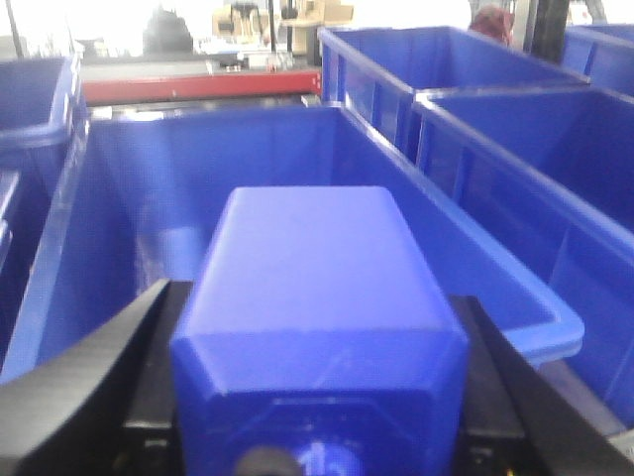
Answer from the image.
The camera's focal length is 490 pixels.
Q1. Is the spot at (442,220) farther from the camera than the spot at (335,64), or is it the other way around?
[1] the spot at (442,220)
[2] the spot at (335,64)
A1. 2

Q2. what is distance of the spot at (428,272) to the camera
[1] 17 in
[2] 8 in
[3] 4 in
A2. 3

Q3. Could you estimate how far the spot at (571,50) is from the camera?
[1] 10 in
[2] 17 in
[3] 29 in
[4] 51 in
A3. 4

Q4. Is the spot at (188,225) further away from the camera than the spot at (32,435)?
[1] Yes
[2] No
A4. 1

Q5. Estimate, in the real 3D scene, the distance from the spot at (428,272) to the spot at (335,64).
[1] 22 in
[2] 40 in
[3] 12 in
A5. 2

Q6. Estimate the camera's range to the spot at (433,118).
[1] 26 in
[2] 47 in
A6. 1

